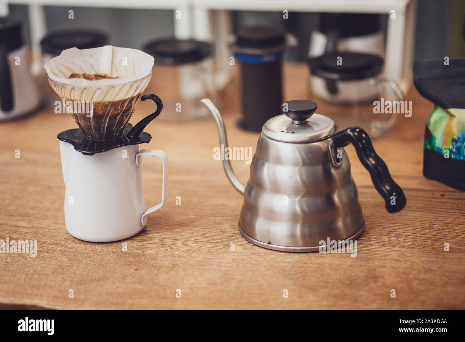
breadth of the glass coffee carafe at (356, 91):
128 millimetres.
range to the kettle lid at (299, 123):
938 millimetres.
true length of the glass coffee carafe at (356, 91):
183 millimetres.
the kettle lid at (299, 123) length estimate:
78 millimetres.
